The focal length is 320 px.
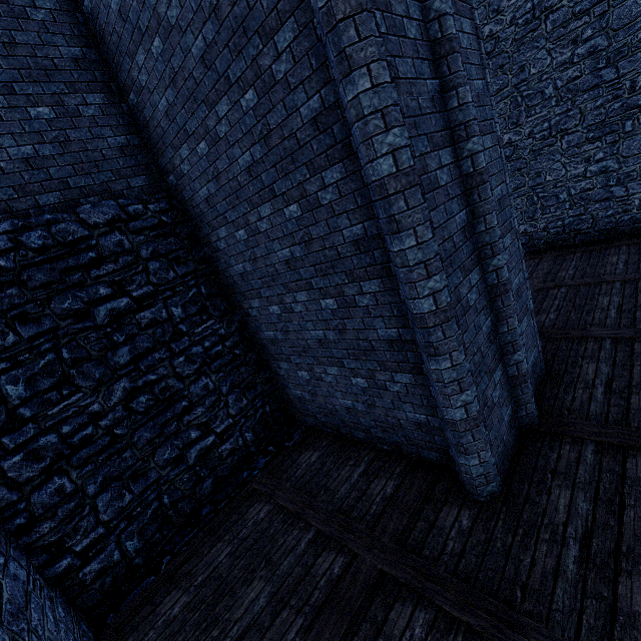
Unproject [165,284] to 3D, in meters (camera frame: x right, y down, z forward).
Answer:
(-3.04, -0.70, 6.29)

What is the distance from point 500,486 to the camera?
14.6 feet

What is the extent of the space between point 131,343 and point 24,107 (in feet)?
13.6

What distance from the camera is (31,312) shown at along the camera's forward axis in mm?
4855

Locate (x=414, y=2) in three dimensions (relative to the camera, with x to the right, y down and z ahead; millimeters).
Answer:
(984, -3341, 3367)

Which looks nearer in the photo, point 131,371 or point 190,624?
point 190,624

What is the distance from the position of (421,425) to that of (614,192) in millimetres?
11443

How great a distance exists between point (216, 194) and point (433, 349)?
14.8 ft

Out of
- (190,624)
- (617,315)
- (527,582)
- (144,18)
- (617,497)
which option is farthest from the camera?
(617,315)

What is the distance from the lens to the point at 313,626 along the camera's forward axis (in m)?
3.77

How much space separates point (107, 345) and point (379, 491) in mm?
5150

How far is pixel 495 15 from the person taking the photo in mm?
10461

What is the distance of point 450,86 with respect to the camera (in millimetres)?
3719

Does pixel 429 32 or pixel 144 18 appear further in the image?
pixel 144 18

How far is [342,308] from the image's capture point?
498 cm

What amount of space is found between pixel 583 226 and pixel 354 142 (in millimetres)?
12103

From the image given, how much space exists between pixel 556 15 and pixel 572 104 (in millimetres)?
2534

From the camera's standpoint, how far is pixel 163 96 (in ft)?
17.7

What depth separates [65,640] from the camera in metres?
3.87

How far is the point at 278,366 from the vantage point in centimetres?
716

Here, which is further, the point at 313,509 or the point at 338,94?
the point at 313,509

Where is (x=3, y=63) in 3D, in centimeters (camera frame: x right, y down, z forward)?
(-501, -406, 506)

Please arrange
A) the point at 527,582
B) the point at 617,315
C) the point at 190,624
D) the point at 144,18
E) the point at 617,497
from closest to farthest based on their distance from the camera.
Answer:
the point at 527,582, the point at 617,497, the point at 190,624, the point at 144,18, the point at 617,315
